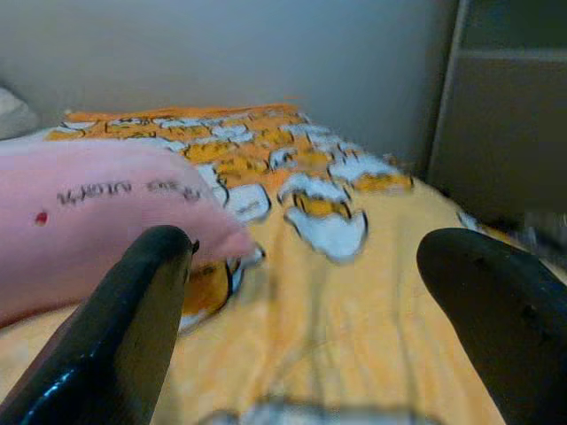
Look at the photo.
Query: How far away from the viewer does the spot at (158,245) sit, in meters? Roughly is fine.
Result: 0.09 m
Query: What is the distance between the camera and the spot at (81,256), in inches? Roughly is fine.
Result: 12 in
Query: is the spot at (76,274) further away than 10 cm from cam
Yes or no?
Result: yes
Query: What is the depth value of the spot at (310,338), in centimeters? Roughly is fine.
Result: 32 cm
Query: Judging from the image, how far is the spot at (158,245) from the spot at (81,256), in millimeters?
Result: 248 mm
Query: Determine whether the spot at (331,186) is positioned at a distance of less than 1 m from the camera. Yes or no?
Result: yes
